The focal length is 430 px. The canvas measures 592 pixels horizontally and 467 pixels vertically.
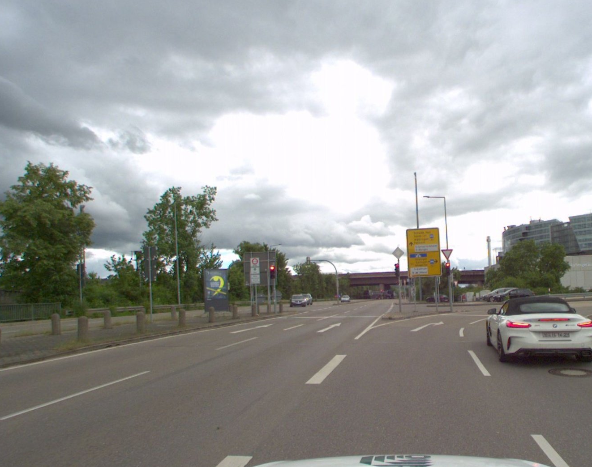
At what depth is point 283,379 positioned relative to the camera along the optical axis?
24.3 feet

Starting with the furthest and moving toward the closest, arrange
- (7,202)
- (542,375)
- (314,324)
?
1. (7,202)
2. (314,324)
3. (542,375)

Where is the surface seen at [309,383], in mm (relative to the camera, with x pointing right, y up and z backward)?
(245, -2372, -6847)

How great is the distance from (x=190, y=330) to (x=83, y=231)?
21.0 metres

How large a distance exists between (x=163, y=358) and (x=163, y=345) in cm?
291

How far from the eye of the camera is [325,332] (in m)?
15.3

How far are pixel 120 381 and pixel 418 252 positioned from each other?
23.3m

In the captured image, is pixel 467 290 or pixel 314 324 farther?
pixel 467 290

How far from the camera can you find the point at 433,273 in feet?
91.6

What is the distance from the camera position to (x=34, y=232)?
106 ft

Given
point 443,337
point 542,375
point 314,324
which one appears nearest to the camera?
point 542,375

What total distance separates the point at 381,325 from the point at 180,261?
124 feet

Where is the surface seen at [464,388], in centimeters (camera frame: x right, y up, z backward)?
(254, -231, -600)

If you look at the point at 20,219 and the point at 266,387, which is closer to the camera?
the point at 266,387

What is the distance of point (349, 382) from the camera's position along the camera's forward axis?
6883 mm

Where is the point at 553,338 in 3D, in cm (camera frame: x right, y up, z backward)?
(469, -184, -699)

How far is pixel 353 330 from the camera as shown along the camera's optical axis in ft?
51.5

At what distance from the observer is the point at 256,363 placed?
912 cm

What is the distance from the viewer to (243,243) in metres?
74.8

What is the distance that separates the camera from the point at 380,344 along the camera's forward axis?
11199 mm

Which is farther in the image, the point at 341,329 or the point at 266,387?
the point at 341,329

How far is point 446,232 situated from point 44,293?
111 ft

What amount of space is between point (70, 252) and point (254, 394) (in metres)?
31.6
